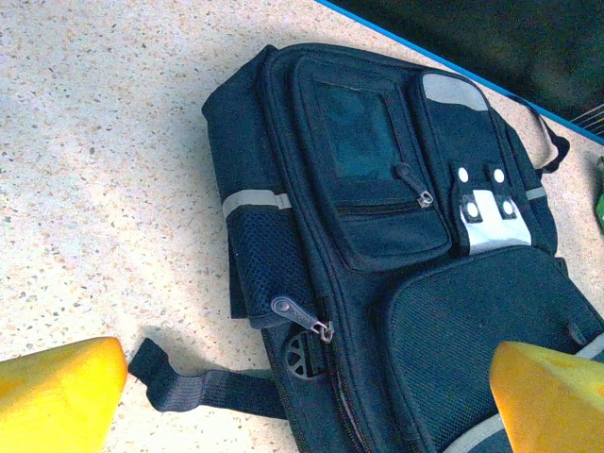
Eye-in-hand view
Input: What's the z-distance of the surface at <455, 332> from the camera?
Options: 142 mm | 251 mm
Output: 251 mm
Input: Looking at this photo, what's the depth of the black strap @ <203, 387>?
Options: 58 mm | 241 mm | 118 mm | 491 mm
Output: 241 mm
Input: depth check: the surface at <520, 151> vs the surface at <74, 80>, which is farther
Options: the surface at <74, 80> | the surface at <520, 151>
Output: the surface at <520, 151>
